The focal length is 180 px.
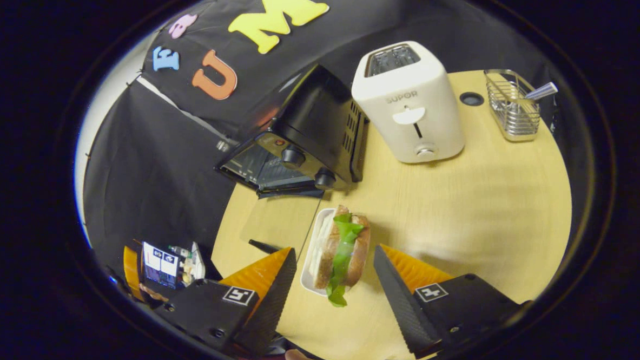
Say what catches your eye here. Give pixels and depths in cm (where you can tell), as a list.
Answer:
- small white tray [310, 253]
- toaster [409, 102]: 16.0 cm
- sandwich [340, 248]: 14.0 cm
- table [482, 199]

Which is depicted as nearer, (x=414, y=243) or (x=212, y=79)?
(x=414, y=243)

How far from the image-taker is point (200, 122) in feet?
2.745

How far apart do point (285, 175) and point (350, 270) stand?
0.339 meters

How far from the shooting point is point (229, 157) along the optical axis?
334 millimetres

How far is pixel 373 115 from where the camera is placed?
0.196 m

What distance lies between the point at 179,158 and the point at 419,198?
1405 millimetres

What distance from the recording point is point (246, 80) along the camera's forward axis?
604 mm

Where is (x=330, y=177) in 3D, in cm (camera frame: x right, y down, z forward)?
(1.6, -0.5, 26.9)

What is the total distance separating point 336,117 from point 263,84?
1.788 feet

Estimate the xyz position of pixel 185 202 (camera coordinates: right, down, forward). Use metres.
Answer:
(-1.018, 0.186, 1.022)

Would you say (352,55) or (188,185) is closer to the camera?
(352,55)

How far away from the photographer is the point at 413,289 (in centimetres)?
6.8

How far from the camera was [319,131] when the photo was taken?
0.811 ft

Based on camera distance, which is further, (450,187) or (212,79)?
(212,79)

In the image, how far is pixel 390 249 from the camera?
126 millimetres

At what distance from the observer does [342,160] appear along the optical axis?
27.9 centimetres

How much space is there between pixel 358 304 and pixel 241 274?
0.651ft
